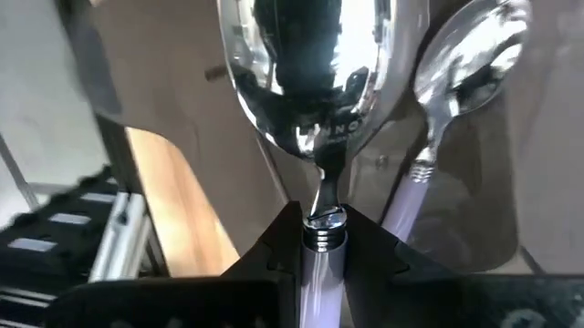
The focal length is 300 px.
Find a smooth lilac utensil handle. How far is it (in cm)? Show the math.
Pixel: (398, 222)
Endpoints: (395, 195), (420, 205)
Span in the image = sqrt((420 - 395)**2 + (205 - 195)**2) = 27 px
Real span ~ 1.5 cm
Depth = focal length * real span / span in the image = 300 * 1.5 / 27 = 16.7 cm
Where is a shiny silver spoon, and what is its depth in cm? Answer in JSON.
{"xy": [473, 51], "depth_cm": 12.7}
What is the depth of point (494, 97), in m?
0.14
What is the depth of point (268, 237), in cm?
7.5
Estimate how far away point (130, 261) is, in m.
0.21
